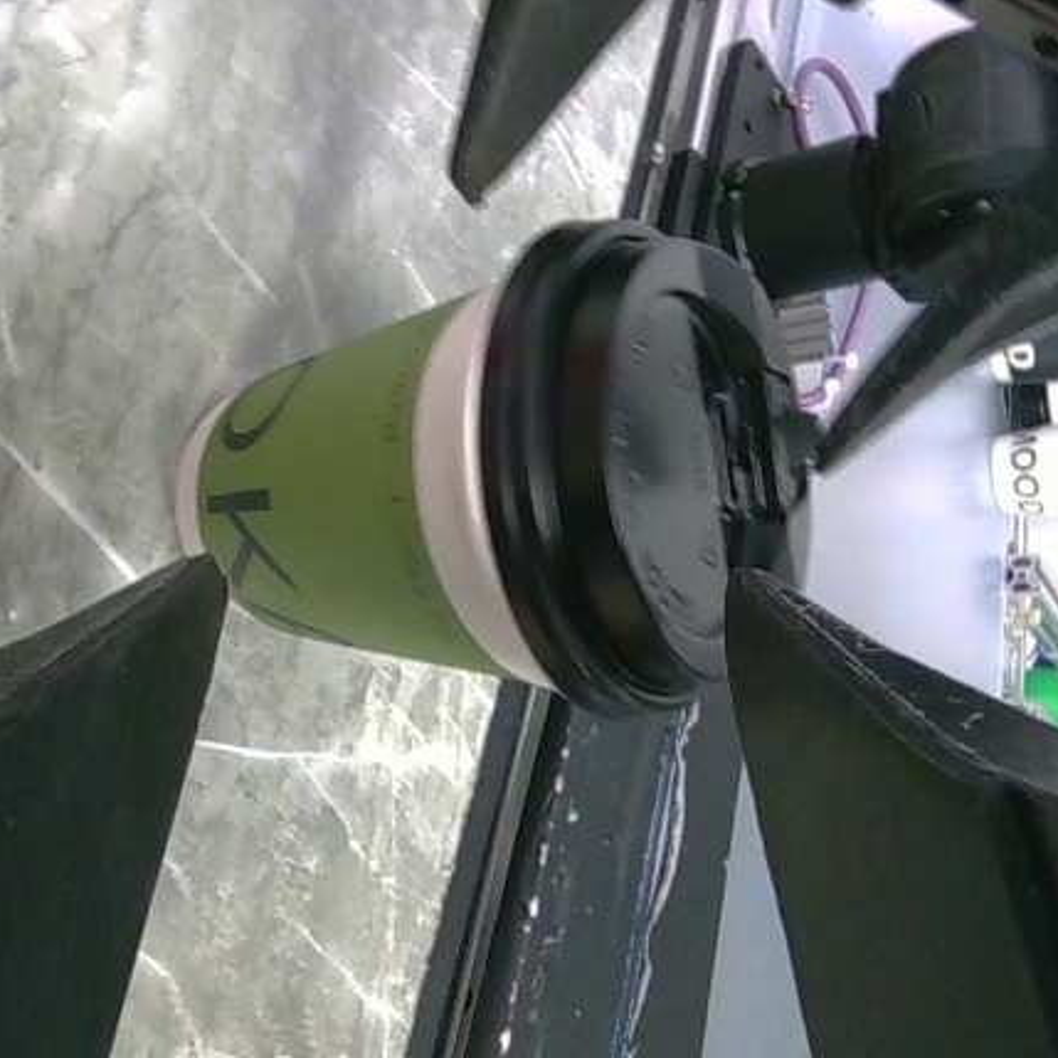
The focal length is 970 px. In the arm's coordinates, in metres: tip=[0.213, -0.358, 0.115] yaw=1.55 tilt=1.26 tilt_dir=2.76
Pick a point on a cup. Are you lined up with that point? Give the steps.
Cup: at (519, 484)
Going straight down, the gripper lands at: (468, 586)
Error right in the picture ≈ -0.003 m
Error up in the picture ≈ 0.014 m
Picture right, in the arm's axes = (cos(yaw), sin(yaw)) = (cos(1.55), sin(1.55)) = (0.021, 1.000)
Picture up, in the arm's axes = (-sin(yaw), cos(yaw)) = (-1.000, 0.021)
Move = error right × picture right + error up × picture up = -0.003 × (0.021, 1.000) + 0.014 × (-1.000, 0.021) = (-0.014, -0.003) m
Target = tip + move = (0.213, -0.358) + (-0.014, -0.003) = (0.199, -0.361) m
Distance to move = √((-0.014)² + (-0.003)²) = 0.014 m
Lined up (within 0.02 m)? 0.014 < 0.02, so yes
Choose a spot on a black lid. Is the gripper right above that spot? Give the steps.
Black lid: at (649, 440)
Going straight down, the gripper lands at: (468, 586)
Error right in the picture ≈ 0.019 m
Error up in the picture ≈ 0.023 m
Picture right, in the arm's axes = (cos(yaw), sin(yaw)) = (cos(1.55), sin(1.55)) = (0.021, 1.000)
Picture up, in the arm's axes = (-sin(yaw), cos(yaw)) = (-1.000, 0.021)
Move = error right × picture right + error up × picture up = 0.019 × (0.021, 1.000) + 0.023 × (-1.000, 0.021) = (-0.023, 0.019) m
Target = tip + move = (0.213, -0.358) + (-0.023, 0.019) = (0.190, -0.339) m
Distance to move = √((-0.023)² + 0.019²) = 0.030 m
Lined up (within 0.02 m)? 0.030 ≥ 0.02, so no
